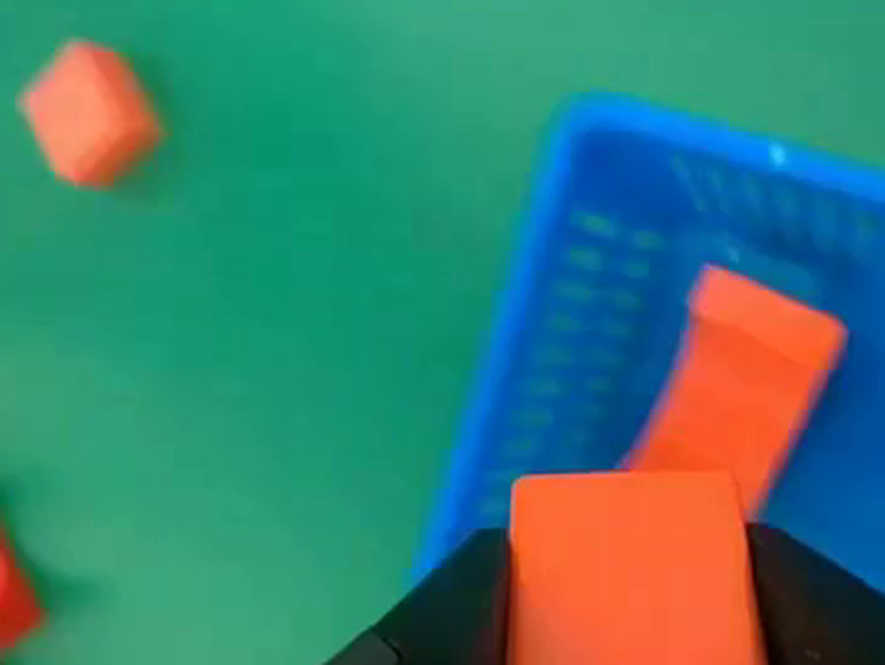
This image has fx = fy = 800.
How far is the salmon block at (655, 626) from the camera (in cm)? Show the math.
Real span ≈ 2.7 cm
Endpoints: (511, 626), (759, 626)
Span in pixels = 759 − 511 = 248 px
Depth = focal length × real span ÷ span in pixels = 800 × 2.7 ÷ 248 = 8.7 cm
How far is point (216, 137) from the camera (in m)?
0.238
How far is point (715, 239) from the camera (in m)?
0.184
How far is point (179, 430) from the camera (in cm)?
25.9
